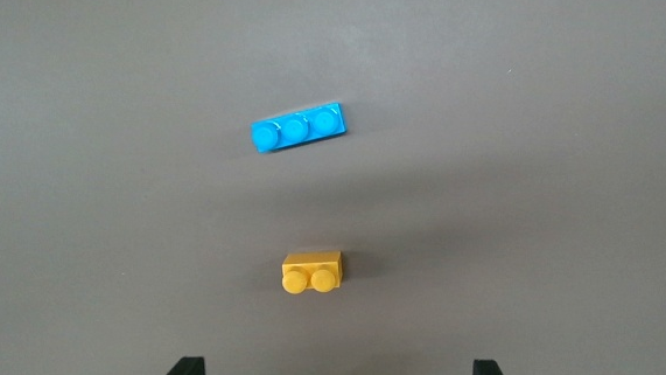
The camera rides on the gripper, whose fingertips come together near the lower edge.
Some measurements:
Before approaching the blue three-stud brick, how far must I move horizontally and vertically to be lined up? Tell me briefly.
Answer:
3.7 centimeters left and 11.2 centimeters up.
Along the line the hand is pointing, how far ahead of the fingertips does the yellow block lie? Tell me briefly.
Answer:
Roughly 32.9 centimeters.
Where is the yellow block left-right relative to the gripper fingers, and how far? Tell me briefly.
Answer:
Maybe 5.0 centimeters left.
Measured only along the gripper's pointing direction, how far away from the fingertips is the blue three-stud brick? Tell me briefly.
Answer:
About 30.3 centimeters.
